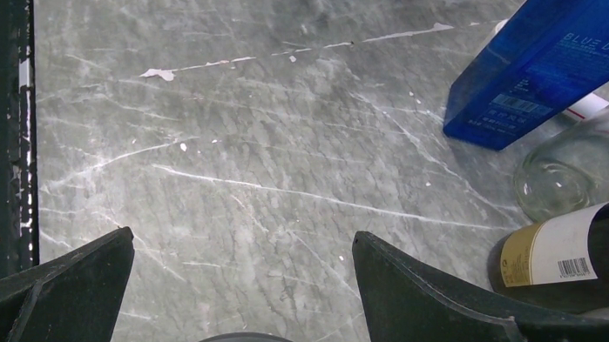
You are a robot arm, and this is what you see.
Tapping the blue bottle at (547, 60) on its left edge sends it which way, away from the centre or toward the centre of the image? away from the centre
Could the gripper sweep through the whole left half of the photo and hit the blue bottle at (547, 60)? no
